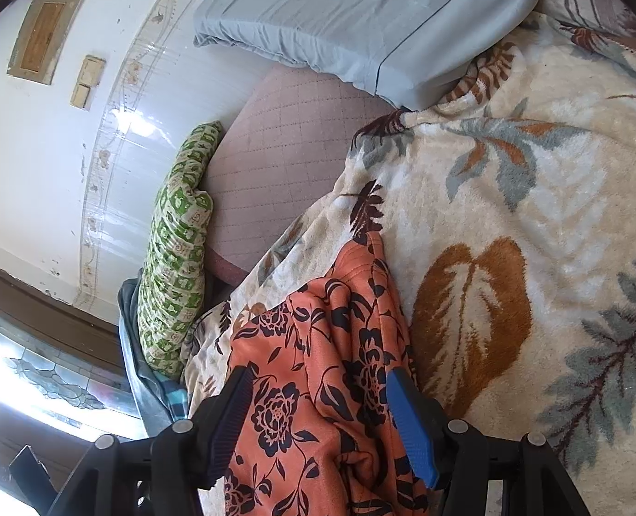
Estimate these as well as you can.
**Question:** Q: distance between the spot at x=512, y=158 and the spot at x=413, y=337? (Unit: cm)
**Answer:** Best guess: 17.7 cm.

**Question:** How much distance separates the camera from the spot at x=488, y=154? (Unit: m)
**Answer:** Depth: 0.211 m.

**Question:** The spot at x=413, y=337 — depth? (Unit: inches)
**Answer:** I'd say 8.4 in.

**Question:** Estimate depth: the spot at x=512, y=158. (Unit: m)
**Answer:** Around 0.188 m.

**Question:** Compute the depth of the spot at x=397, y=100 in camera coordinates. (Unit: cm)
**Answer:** It's roughly 27.3 cm from the lens.

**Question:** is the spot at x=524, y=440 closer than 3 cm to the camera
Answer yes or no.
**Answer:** No

